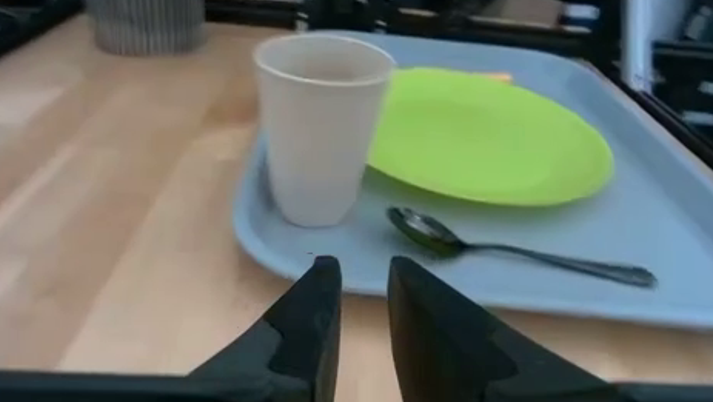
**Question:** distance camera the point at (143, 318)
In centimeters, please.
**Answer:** Approx. 25 cm.

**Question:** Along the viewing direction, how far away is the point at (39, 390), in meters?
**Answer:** Approx. 0.03 m.

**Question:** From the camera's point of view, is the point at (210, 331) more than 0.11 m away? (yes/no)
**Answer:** Yes.

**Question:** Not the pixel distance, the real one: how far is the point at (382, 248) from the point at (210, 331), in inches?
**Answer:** Approx. 5 in.

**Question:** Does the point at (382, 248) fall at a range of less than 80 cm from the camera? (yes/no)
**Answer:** Yes.

